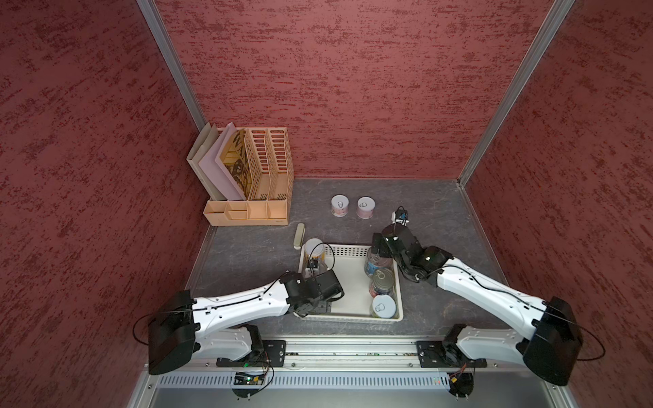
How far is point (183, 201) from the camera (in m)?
0.910
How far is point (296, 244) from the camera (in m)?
0.968
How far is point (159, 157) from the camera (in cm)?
78.8
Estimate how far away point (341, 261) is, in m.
0.947
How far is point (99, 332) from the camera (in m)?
0.589
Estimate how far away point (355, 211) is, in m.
1.090
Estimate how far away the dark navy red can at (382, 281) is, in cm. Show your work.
True span ≈ 8.3 cm
Endpoints: (382, 268), (382, 294)
Span in pixels = 294 - 268 = 26 px
Focal length ≈ 250 px
Distance from the camera = focal length × true span / span in pixels = 250 × 8.3 / 26 = 79.8 cm
